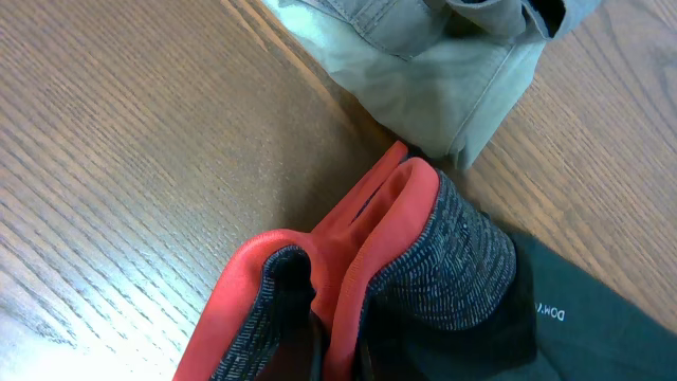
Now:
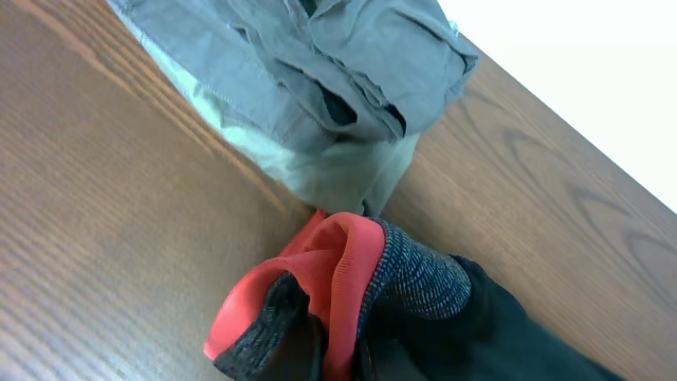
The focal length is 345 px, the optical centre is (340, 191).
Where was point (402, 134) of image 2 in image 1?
[546, 33]
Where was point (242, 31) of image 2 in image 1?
out of view
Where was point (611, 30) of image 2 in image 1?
out of view
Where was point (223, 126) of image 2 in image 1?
[282, 4]
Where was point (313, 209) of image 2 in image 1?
[393, 136]
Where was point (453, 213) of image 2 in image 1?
[570, 159]
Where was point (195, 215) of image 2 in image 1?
[238, 127]
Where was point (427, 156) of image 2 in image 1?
[547, 78]
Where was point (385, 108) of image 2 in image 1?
out of view
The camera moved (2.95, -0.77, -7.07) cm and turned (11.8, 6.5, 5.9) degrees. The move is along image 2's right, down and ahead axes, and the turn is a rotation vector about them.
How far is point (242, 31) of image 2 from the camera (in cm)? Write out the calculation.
Same point in image 1: out of view, so can't triangulate
Depth by eye: about 25.4 cm
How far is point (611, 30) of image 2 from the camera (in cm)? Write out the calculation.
Same point in image 1: out of view, so can't triangulate
Depth by eye: about 37.4 cm
